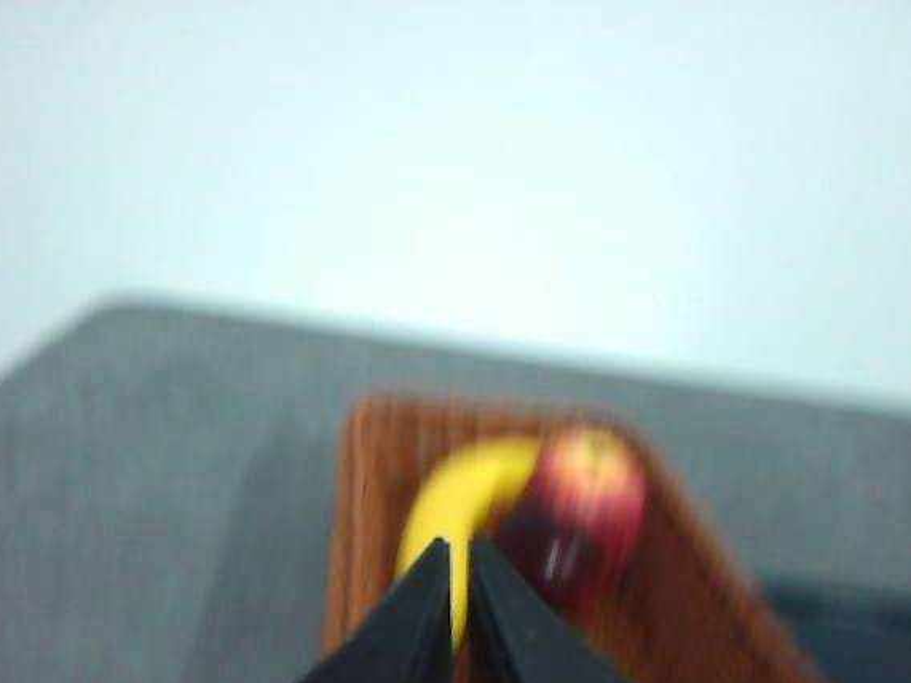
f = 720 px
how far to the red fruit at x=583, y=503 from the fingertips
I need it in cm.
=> 26.5 centimeters.
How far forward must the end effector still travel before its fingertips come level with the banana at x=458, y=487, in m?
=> 0.260 meters.
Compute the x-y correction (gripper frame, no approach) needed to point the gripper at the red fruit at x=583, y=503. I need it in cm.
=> Right by 6.3 centimeters, then down by 12.0 centimeters.
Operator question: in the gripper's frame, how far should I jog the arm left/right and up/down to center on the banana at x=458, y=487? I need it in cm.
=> Left by 0.2 centimeters, then down by 12.8 centimeters.
